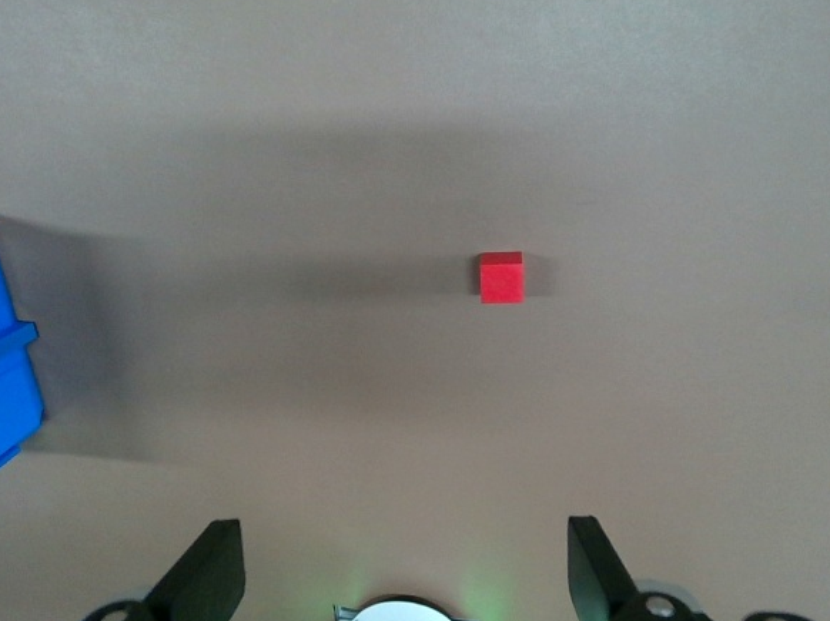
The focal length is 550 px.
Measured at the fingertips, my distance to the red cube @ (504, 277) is 12.6in.
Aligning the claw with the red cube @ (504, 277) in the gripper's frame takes 2.6in right and 2.6in up.
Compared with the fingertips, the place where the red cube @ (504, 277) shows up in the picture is higher.
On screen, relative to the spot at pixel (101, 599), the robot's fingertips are higher.
